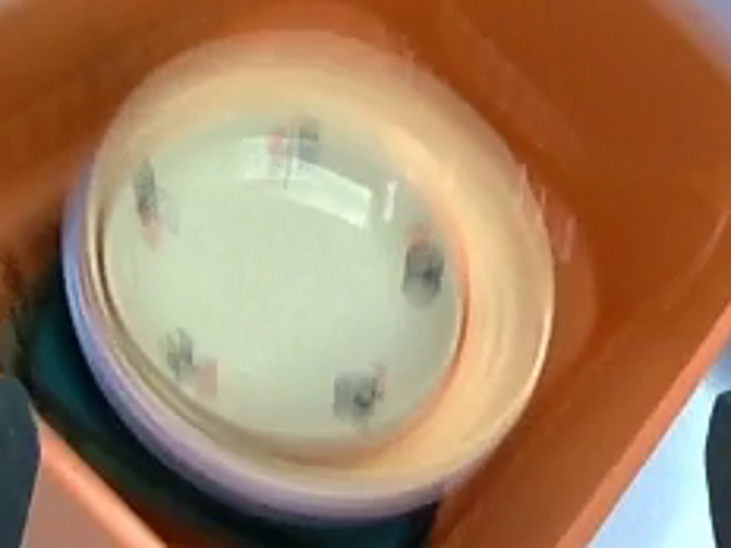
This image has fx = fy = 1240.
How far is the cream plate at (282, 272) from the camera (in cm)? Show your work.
True size ~ 15.1 cm
Edges: (175, 137), (402, 428)
Size in pixels = sqrt((402 - 175)**2 + (428 - 137)**2) = 369 px
Distance from the camera = focal length * true size / size in pixels = 1240 * 15.1 / 369 = 50.7 cm
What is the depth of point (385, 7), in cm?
67.1
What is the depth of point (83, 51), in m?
0.51
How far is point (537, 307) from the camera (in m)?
0.54
